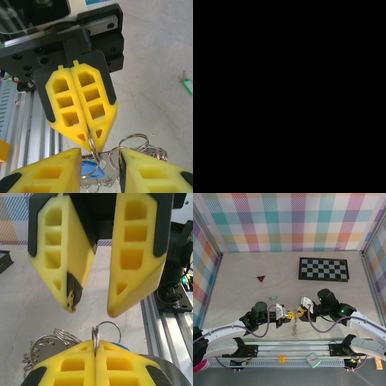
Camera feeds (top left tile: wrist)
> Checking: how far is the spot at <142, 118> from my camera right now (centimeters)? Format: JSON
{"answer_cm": 30.1}
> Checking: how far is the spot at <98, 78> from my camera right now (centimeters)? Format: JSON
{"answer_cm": 10.9}
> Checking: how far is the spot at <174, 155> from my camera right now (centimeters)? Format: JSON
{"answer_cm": 25.7}
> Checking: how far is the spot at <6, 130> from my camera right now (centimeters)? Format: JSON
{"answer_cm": 32.1}
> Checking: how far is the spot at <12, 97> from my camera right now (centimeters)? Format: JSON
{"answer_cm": 36.8}
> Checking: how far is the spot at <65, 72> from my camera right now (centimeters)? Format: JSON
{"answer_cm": 10.9}
